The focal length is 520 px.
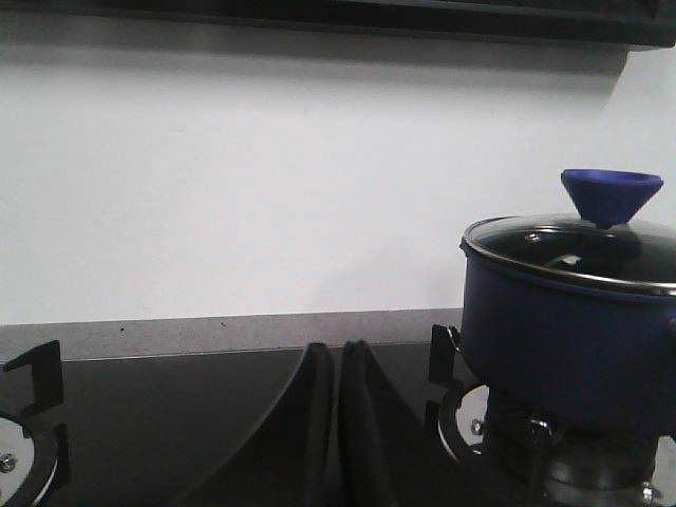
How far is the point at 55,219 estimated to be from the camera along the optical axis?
52.4 cm

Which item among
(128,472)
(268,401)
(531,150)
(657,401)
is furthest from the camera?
(531,150)

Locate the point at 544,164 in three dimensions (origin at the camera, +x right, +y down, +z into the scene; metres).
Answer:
(0.240, -0.080, 0.610)

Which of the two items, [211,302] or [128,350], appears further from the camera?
[211,302]

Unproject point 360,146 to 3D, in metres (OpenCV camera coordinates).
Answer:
(0.024, -0.093, 0.564)

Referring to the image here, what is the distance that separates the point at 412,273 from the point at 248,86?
11.01 inches

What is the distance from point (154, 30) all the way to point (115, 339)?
0.305 m

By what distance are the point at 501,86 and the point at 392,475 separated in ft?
1.878

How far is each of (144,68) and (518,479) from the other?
0.464 meters

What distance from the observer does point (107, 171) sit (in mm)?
521

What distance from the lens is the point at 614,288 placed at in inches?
10.36

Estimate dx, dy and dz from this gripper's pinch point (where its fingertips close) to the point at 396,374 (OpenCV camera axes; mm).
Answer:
(54, 98, 364)

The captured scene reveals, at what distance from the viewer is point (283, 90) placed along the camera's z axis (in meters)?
0.532

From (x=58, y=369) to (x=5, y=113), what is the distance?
0.258 metres

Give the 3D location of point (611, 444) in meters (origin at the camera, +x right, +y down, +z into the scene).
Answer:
(0.161, 0.125, 0.312)

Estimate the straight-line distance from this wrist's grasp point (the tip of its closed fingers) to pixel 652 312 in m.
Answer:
0.215

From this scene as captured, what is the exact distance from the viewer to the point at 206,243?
0.561 m

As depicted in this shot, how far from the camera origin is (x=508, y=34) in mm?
498

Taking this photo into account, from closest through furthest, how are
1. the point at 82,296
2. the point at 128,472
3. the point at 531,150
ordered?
the point at 128,472, the point at 82,296, the point at 531,150

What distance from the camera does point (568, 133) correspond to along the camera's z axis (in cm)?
60.6

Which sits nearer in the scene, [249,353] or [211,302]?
[249,353]

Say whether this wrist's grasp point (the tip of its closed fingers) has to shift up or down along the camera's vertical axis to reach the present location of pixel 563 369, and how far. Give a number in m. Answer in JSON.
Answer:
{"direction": "down", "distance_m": 0.042}

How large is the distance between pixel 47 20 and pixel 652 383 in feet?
1.783

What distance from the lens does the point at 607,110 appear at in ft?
1.994

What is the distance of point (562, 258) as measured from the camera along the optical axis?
293 mm

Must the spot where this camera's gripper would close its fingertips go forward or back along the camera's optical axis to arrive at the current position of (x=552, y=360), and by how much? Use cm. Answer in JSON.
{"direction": "forward", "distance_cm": 17.4}
